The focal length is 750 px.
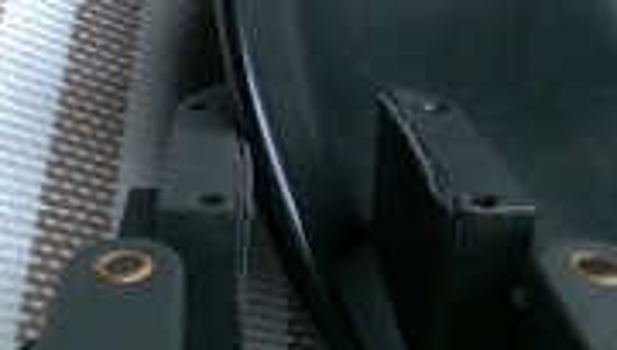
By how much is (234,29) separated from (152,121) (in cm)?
3.7

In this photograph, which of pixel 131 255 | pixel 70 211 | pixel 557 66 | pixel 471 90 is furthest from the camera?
pixel 557 66

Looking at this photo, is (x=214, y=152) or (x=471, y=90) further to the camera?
(x=471, y=90)

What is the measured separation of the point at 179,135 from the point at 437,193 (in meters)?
0.03

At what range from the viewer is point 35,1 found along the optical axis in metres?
0.11

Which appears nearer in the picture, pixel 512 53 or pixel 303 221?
pixel 303 221

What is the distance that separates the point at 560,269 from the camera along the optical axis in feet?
0.23

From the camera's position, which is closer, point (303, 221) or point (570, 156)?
point (303, 221)

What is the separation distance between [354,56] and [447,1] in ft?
0.14

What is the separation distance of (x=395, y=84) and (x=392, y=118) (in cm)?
5.8

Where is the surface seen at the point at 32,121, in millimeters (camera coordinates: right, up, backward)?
(-41, 8, -106)

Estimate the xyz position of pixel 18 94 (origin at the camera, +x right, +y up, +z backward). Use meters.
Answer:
(-0.043, 0.012, -0.106)

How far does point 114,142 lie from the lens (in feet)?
0.38

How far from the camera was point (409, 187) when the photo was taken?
88mm

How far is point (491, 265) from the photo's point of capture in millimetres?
77

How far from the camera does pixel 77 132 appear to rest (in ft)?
0.36

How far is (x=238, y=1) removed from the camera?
0.291 ft

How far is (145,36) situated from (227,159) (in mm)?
50

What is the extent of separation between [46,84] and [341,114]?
0.163 feet

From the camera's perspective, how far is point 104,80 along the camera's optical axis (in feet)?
0.38

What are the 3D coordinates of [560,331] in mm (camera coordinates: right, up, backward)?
(21, -13, -67)

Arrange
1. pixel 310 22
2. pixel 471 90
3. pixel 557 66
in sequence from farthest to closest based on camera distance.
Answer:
pixel 557 66, pixel 471 90, pixel 310 22

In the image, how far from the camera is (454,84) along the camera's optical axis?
16.9 cm
